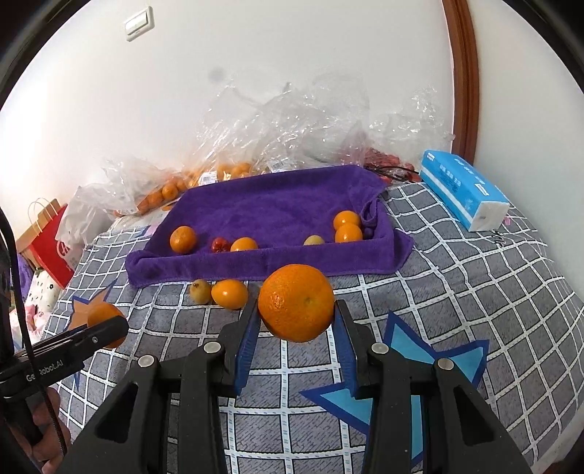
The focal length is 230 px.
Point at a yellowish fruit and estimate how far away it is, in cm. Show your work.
Position in the image: (200, 291)
Endpoints: (199, 279), (201, 305)
Size in pixels = sqrt((201 - 199)**2 + (305 - 279)**2) = 26 px
True size ~ 2.8 cm
Depth = focal length * true size / size in pixels = 230 * 2.8 / 26 = 24.8 cm
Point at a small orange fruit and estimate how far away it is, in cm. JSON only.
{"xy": [230, 294], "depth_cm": 21.5}
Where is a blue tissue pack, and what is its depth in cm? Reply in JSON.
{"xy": [464, 190], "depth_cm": 24.3}
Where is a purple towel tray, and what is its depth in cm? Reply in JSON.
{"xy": [277, 204], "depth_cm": 36.0}
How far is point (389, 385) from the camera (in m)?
0.057
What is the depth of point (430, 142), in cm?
39.8
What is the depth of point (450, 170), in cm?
26.7
